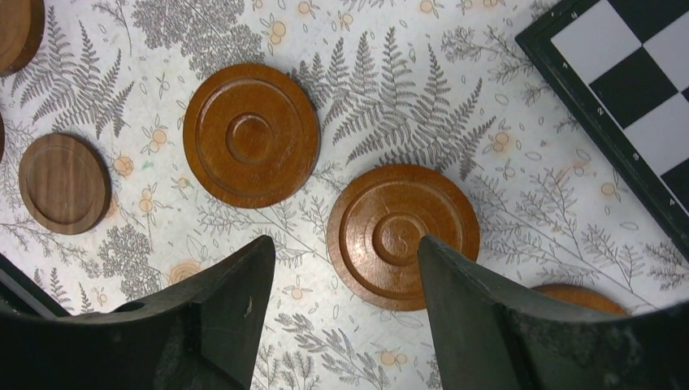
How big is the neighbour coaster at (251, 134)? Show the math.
Actual size ≈ 10.7 cm
Opposite edges: (251, 64), (251, 207)
Size in the image = 207 - 64 = 143 px
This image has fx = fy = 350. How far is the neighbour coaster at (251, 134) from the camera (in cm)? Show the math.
Depth = focal length · actual size / size in the image = 350 · 10.7 / 143 = 26.2 cm
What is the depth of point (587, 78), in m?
0.214
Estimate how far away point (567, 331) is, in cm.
4.8
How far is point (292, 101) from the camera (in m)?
0.257
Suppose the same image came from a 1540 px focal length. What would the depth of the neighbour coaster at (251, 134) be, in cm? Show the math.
Depth = focal length · actual size / size in the image = 1540 · 10.7 / 143 = 115.2 cm
